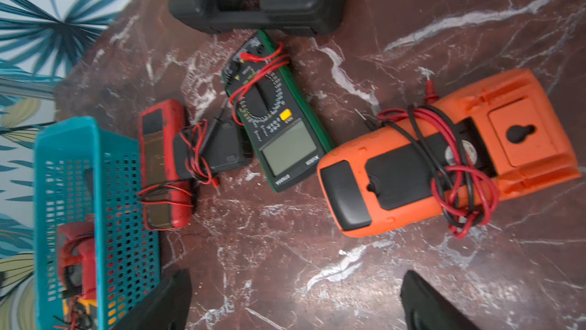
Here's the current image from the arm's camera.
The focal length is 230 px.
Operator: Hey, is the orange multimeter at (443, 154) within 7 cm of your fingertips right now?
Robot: No.
